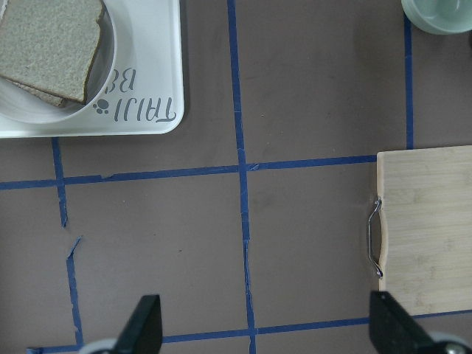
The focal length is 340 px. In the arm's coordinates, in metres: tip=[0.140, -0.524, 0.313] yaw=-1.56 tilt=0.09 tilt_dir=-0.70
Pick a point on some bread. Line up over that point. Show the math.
Bread: at (49, 37)
Where the gripper would land: (234, 208)
Offset right in the picture ≈ -0.212 m
Offset up in the picture ≈ 0.213 m
Picture right, in the arm's axes = (cos(yaw), sin(yaw)) = (cos(-1.56), sin(-1.56)) = (0.011, -1.000)
Picture up, in the arm's axes = (-sin(yaw), cos(yaw)) = (1.000, 0.011)
Move = offset right × picture right + offset up × picture up = -0.212 × (0.011, -1.000) + 0.213 × (1.000, 0.011) = (0.211, 0.214) m
Goal = tip + move = (0.140, -0.524) + (0.211, 0.214) = (0.351, -0.310) m
Distance to move = √(0.211² + 0.214²) = 0.301 m
Already lined up (within 0.02 m)? 0.301 ≥ 0.02, so no
